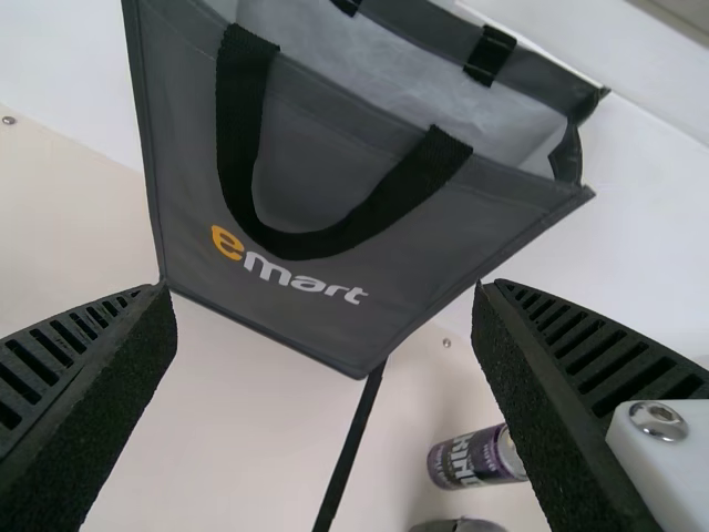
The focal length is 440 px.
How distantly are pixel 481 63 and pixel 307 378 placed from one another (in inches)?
15.91

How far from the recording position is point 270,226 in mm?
332

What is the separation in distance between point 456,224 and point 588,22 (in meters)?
0.309

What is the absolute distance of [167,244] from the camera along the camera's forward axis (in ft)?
1.476

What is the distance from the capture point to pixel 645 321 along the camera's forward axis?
50.6 cm

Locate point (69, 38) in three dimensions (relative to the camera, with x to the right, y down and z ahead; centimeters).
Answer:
(-31.4, -24.9, 47.2)

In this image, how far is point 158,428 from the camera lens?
0.471 metres

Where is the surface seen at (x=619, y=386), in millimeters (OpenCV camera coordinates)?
(44, 20, 72)

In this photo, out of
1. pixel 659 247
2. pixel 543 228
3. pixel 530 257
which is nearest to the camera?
pixel 543 228

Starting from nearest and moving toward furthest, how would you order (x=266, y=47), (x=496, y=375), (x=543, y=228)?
(x=496, y=375)
(x=266, y=47)
(x=543, y=228)

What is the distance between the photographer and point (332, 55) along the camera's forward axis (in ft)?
1.143

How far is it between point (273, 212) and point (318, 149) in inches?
3.09

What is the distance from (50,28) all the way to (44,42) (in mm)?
27

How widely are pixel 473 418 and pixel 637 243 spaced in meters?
0.314

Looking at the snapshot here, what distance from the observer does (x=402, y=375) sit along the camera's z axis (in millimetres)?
599

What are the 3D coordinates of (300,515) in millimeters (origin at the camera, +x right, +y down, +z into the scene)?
(-60, 276, 475)

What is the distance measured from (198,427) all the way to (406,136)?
1.342 feet

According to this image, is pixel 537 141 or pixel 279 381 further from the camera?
pixel 279 381

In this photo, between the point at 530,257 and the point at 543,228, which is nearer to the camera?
the point at 543,228

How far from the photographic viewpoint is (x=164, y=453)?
1.514 ft

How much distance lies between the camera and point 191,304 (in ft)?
1.806

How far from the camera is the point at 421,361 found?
24.35 inches

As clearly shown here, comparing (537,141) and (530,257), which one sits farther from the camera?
(530,257)
